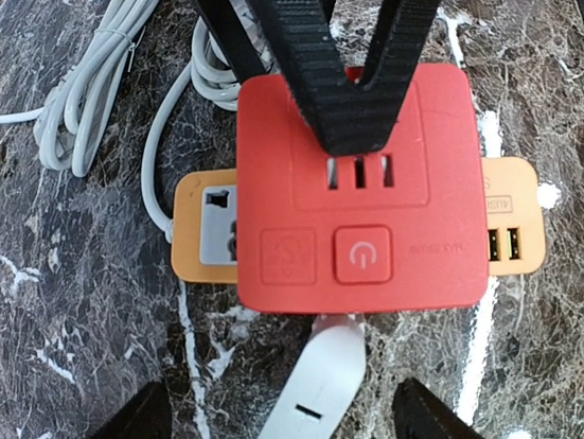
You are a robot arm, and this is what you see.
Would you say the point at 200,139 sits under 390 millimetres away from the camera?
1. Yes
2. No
1
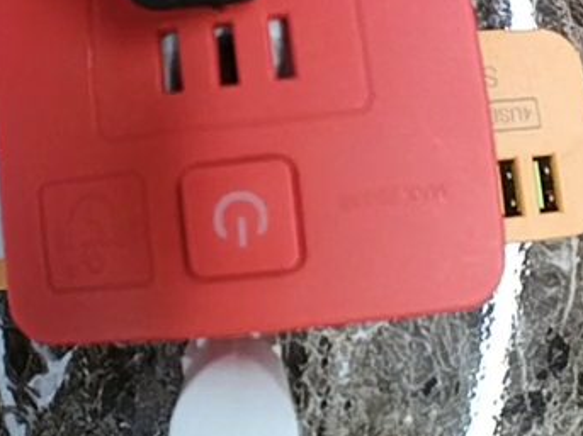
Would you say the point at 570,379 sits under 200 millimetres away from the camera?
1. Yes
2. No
1
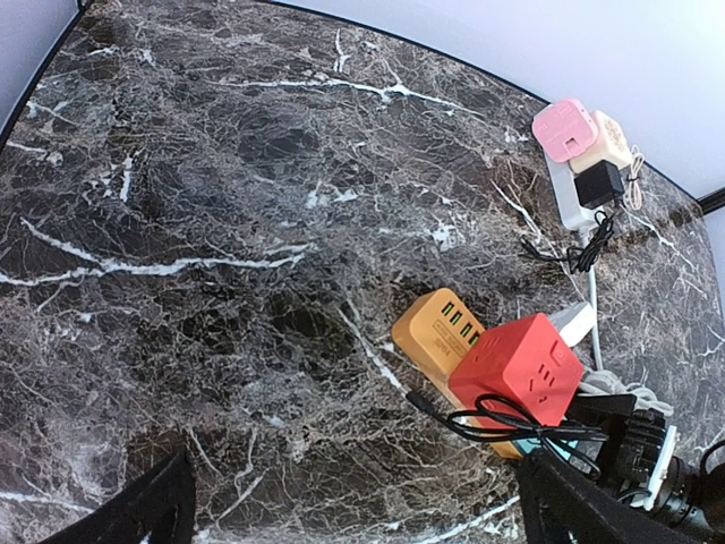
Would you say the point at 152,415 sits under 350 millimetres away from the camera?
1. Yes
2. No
1
